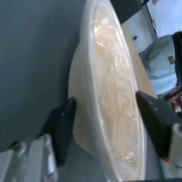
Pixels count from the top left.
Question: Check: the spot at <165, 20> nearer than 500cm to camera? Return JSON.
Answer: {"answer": true}

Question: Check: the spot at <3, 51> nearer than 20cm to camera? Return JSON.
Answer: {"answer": true}

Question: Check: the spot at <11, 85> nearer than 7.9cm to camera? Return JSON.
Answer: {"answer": false}

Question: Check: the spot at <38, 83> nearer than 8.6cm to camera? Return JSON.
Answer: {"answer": false}

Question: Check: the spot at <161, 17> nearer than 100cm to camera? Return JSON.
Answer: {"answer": false}

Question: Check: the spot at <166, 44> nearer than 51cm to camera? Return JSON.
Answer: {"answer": false}

